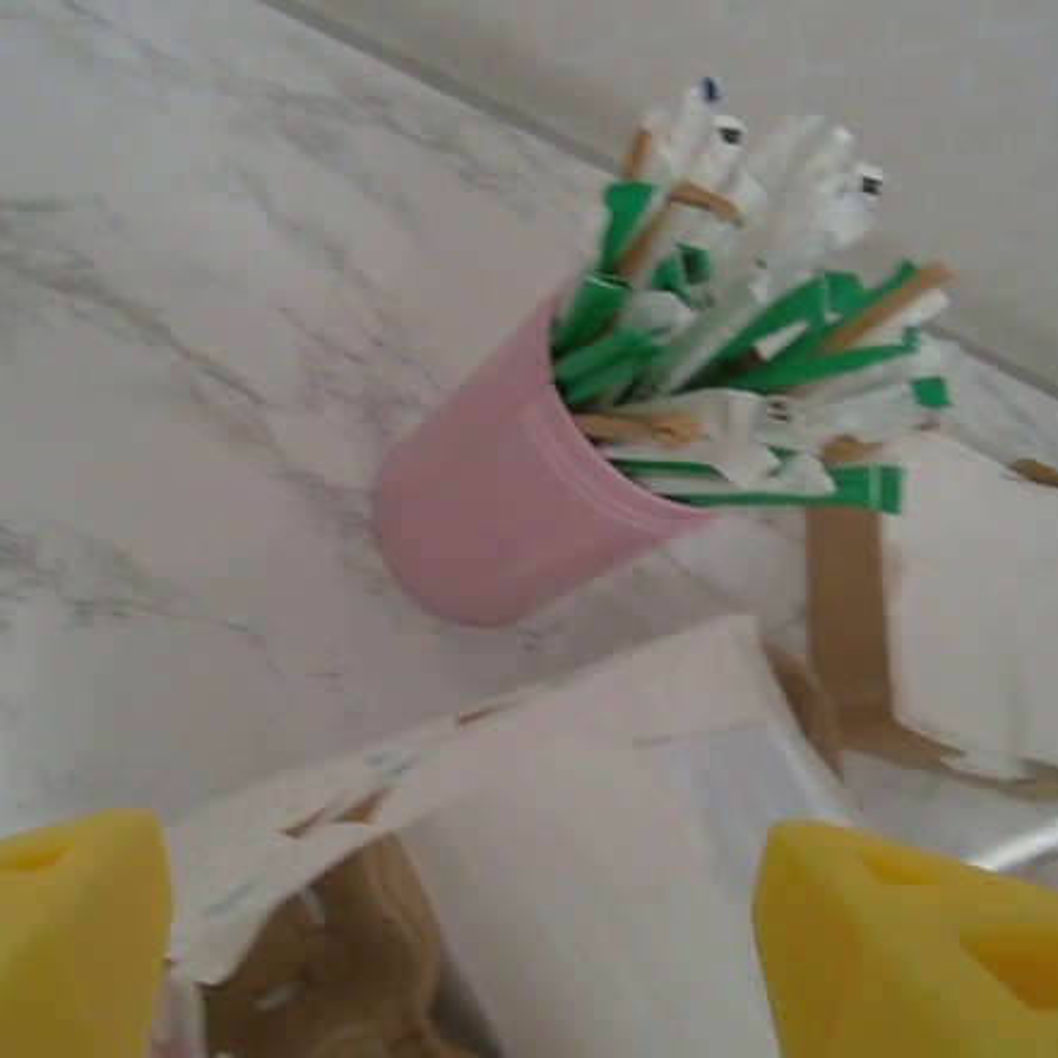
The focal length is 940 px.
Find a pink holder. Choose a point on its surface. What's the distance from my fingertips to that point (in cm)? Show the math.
Where the fingertips would meet: at (465, 868), depth ≈ 9.5 cm
Pink holder: at (498, 506), depth ≈ 36.1 cm
Forward = object depth − fingertip depth = 36.1 − 9.5 = 26.6 cm
Right of the fingertips ≈ 1.6 cm
Down from the fingertips ≈ -5.6 cm
Total distance = √(forward² + right² + down²) = √(26.6² + 1.6² + (-5.6)²) = 27.2 cm
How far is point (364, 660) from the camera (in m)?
0.422
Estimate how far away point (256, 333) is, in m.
0.445
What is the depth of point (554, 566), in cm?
37.8
